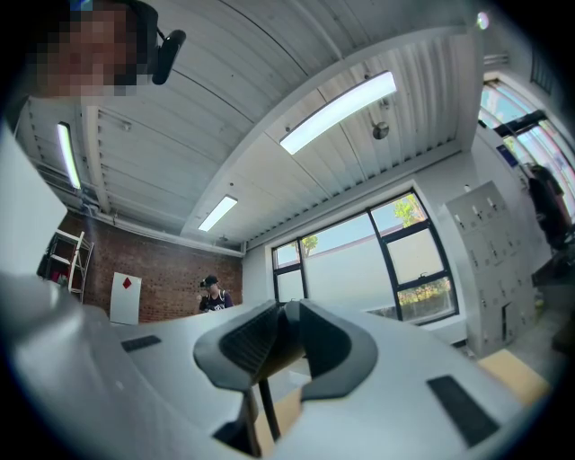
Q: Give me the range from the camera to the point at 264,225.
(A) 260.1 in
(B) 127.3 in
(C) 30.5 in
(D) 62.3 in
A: B
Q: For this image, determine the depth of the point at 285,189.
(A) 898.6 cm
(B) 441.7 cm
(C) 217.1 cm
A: C
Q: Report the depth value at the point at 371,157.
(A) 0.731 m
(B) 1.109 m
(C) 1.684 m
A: C
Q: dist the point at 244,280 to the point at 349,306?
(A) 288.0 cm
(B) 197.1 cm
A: A
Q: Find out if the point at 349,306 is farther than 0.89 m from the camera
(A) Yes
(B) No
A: A
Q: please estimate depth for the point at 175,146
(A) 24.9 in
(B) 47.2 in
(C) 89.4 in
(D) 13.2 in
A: B
